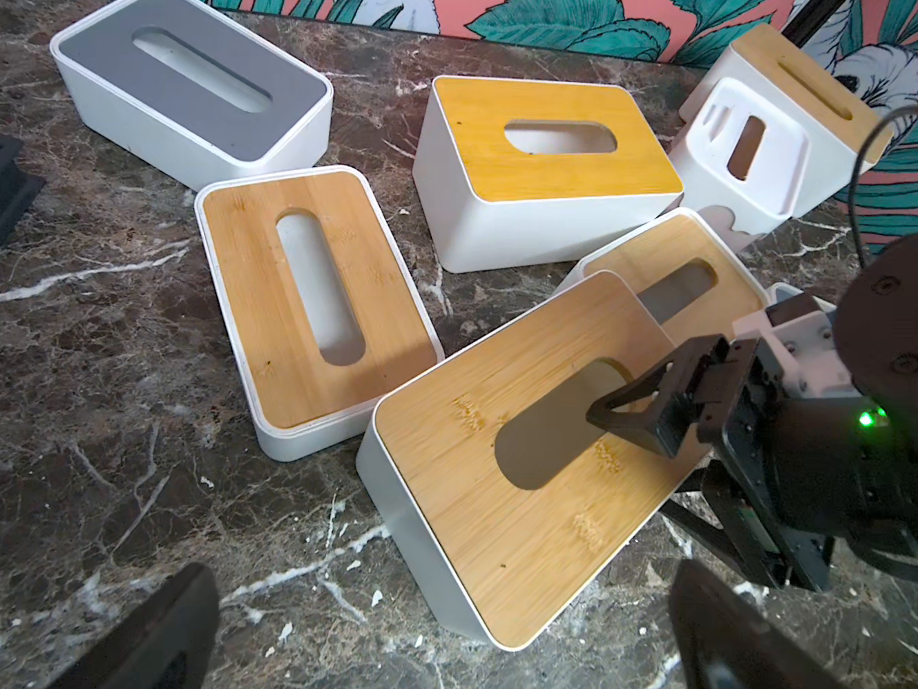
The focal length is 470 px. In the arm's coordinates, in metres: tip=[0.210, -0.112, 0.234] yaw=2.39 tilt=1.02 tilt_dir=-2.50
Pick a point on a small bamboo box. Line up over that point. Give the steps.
Small bamboo box: pixel (328, 324)
Where the gripper would land: (337, 603)
Offset right in the picture ≈ -0.027 m
Offset up in the picture ≈ 0.152 m
Picture right, in the arm's axes = (cos(yaw), sin(yaw)) = (cos(2.39), sin(2.39)) = (-0.731, 0.683)
Picture up, in the arm's axes = (-sin(yaw), cos(yaw)) = (-0.683, -0.731)
Move = offset right · picture right + offset up · picture up = -0.027 · (-0.731, 0.683) + 0.152 · (-0.683, -0.731) = (-0.084, -0.130) m
Target = tip + move = (0.210, -0.112) + (-0.084, -0.130) = (0.126, -0.242) m
Distance to move = √((-0.084)² + (-0.130)²) = 0.155 m
Lined up already (within 0.02 m)? 0.155 ≥ 0.02, so no
